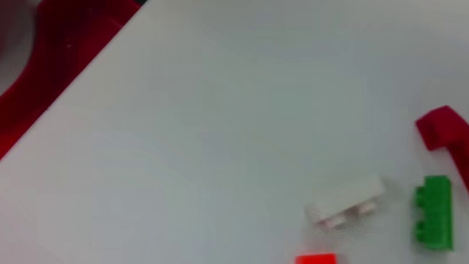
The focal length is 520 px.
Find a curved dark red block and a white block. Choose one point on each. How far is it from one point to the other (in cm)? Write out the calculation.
Curved dark red block: at (442, 128), depth ≈ 23.4 cm
White block: at (328, 210), depth ≈ 22.0 cm
Difference across the image ≈ 6.4 cm
Depth difference = 23.4 - 22.0 = 1.4 cm
Total distance = √(difference across the image² + depth difference²) = √(6.4² + 1.4²) = 6.6 cm
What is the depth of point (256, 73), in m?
0.243
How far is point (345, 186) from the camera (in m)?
0.225
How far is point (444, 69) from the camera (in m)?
0.257
